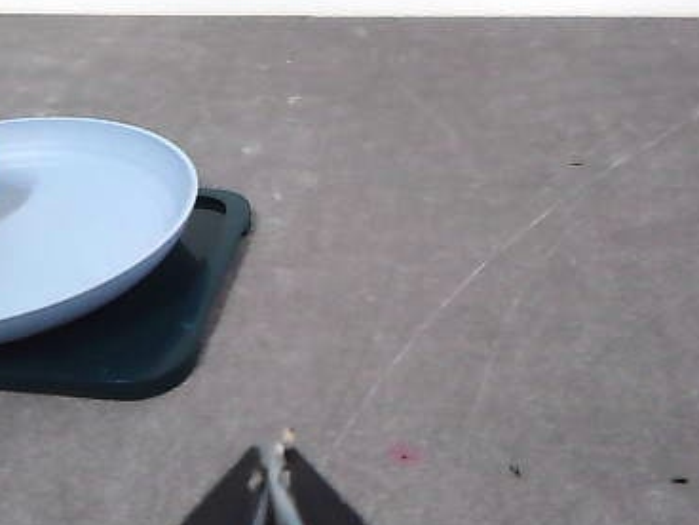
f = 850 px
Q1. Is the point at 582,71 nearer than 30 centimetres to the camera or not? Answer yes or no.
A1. no

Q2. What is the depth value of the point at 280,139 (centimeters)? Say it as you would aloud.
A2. fifty-three centimetres

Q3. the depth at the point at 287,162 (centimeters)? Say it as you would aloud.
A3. fifty centimetres

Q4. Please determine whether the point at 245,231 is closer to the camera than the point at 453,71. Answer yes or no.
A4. yes

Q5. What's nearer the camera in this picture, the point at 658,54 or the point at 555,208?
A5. the point at 555,208

